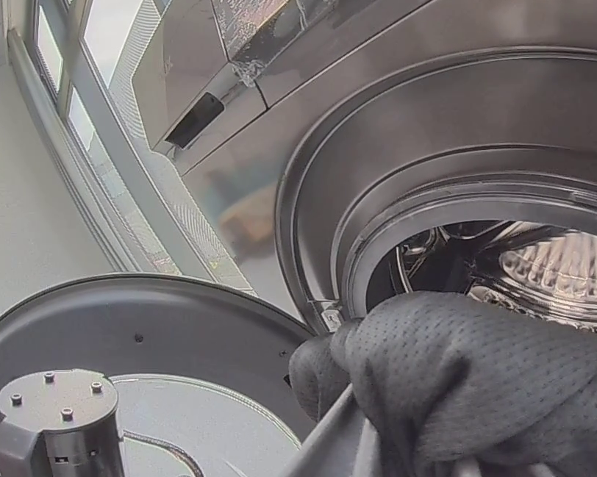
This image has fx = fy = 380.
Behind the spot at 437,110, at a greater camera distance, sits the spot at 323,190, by 10 cm.
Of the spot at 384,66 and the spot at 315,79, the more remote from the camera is the spot at 315,79.
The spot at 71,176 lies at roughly 353 cm from the camera.
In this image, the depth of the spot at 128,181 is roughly 268 cm.
